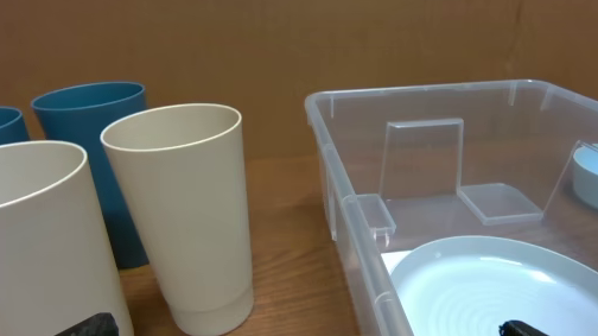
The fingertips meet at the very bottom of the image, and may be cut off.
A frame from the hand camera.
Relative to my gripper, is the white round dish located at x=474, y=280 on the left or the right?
Right
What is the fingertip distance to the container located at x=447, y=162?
16.4 inches
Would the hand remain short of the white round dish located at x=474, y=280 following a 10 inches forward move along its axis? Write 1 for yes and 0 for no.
0
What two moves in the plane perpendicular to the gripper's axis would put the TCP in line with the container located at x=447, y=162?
Right: 6.5 inches / down: 3.8 inches
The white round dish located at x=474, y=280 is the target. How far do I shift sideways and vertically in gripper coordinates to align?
Right: 5.4 inches / down: 5.3 inches
